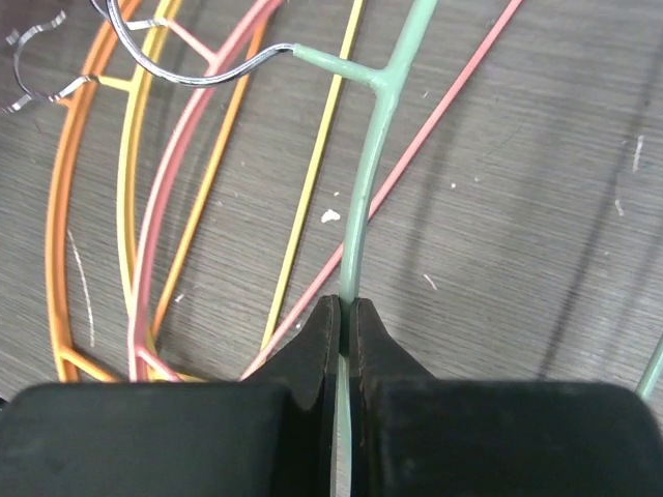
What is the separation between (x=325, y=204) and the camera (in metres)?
0.249

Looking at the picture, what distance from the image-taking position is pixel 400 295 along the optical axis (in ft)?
0.766

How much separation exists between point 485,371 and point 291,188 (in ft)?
0.466

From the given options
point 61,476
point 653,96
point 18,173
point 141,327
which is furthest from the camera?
point 18,173

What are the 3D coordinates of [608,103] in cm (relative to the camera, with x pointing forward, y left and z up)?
(20.7, -13.2, 7.0)

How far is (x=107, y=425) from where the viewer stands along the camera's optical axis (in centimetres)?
3.3

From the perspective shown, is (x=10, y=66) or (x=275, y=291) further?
(x=10, y=66)

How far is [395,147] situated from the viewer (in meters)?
0.239

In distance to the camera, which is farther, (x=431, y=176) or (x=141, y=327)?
(x=141, y=327)

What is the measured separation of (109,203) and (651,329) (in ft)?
1.029

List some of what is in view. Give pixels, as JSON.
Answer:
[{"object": "pale green hanger", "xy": [376, 155]}]

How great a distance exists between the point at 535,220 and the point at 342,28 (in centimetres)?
14.9

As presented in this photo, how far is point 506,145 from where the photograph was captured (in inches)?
8.70

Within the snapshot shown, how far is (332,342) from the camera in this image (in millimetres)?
102

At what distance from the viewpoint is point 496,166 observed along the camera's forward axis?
0.222m

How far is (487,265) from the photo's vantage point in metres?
0.221

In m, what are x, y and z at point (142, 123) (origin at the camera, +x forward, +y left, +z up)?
(0.291, 0.120, 0.079)

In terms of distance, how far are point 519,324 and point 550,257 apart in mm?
36
